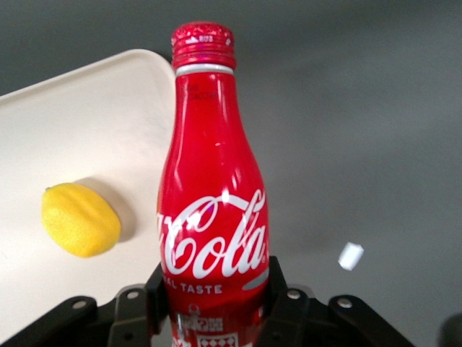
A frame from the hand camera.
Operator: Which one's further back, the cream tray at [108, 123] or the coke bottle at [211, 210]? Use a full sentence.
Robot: Looking at the cream tray at [108, 123] and the coke bottle at [211, 210], the one further back is the cream tray.
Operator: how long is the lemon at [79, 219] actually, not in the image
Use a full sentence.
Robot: The maximum extent of the lemon at [79, 219] is roughly 8.2 centimeters.
